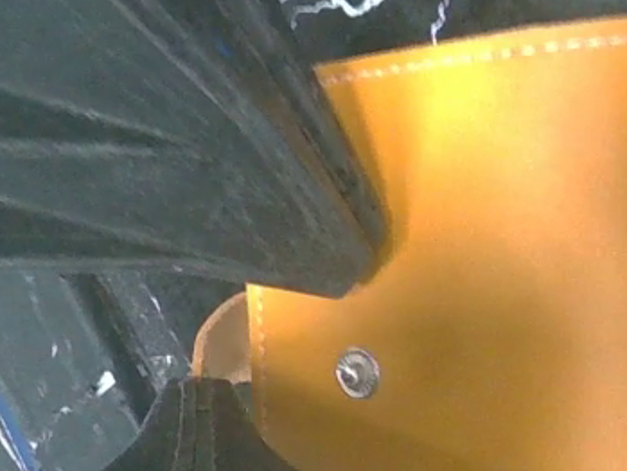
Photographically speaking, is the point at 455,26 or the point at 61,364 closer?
the point at 455,26

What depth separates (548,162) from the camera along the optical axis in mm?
114

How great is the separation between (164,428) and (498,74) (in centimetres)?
6.9

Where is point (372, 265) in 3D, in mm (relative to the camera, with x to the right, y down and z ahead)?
(9, 5, 128)

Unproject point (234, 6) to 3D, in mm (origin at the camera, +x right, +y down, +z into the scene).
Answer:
(-10, -28, 96)

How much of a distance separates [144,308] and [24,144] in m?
0.126

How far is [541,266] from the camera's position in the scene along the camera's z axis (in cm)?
11.7

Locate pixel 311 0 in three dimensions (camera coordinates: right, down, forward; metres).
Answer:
(-0.001, -0.047, 0.163)

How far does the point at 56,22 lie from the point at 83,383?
0.172m

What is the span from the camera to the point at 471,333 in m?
0.122

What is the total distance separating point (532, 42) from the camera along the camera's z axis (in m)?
0.113

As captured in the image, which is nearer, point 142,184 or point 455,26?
point 142,184

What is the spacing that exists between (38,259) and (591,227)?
0.257 ft

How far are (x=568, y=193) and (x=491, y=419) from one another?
3.5 cm

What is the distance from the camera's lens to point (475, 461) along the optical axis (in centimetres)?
12.3

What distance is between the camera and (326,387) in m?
0.134

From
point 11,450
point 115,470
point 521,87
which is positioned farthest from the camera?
point 11,450

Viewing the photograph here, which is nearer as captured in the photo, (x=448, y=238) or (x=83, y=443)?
(x=448, y=238)

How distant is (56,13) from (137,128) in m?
0.018

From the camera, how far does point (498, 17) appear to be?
0.142 meters

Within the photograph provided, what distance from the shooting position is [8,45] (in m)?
0.090

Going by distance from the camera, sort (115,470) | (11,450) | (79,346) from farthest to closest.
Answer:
(11,450), (79,346), (115,470)

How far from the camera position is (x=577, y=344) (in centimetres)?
11.6
